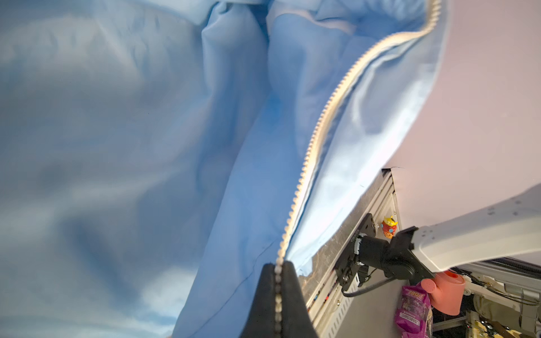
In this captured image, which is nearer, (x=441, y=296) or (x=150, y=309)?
(x=150, y=309)

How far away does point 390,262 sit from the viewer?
1.173 feet

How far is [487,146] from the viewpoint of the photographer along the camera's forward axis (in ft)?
1.54

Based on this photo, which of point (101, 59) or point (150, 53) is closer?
point (101, 59)

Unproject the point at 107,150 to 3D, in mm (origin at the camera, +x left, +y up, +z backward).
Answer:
(144, 13, -165)

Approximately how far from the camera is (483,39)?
1.327 feet

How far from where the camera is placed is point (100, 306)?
0.16 m

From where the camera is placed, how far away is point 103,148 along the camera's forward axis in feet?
0.54

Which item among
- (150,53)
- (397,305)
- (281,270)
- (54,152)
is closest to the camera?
(281,270)

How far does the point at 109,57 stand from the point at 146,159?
0.278 feet

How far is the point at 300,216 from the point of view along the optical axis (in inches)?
3.81

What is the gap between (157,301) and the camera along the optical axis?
0.623 feet

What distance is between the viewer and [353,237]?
44.6cm

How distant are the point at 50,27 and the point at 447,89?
685 mm

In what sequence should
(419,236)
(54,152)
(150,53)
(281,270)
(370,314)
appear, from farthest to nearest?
(370,314) > (419,236) > (150,53) > (54,152) > (281,270)

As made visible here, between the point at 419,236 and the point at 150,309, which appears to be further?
the point at 419,236

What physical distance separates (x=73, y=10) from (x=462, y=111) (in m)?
0.70

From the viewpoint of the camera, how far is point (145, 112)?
18.1 cm

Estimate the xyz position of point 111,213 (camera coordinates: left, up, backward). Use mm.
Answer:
(143, -39, -167)

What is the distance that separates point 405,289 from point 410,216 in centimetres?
23.9

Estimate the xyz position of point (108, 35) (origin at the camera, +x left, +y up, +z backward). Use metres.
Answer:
(0.138, 0.102, -0.159)

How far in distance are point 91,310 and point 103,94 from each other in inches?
6.65
